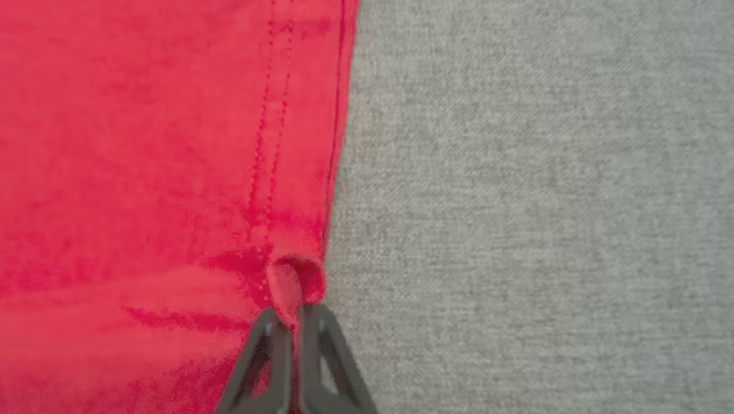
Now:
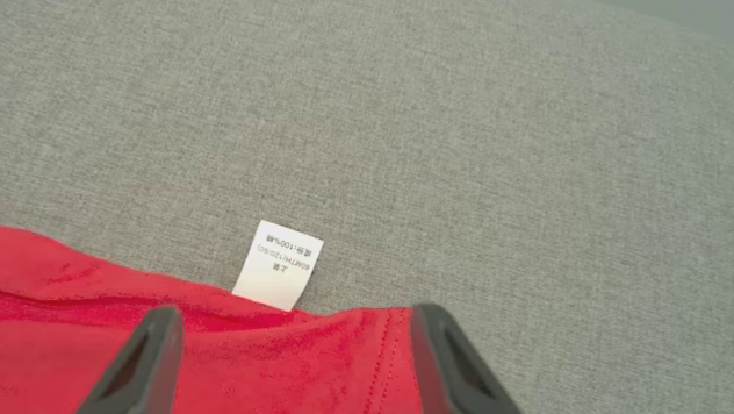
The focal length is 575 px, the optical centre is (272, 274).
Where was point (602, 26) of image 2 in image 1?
out of view
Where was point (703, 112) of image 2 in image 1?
out of view
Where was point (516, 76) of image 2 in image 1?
out of view
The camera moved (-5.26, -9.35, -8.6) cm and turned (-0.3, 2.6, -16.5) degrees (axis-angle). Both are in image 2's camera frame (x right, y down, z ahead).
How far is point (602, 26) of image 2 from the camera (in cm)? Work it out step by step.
In image 1: out of view, so can't triangulate
Estimated depth ≈ 33.1 cm
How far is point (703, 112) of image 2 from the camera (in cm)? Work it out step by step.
In image 1: out of view, so can't triangulate
Estimated depth ≈ 30.8 cm
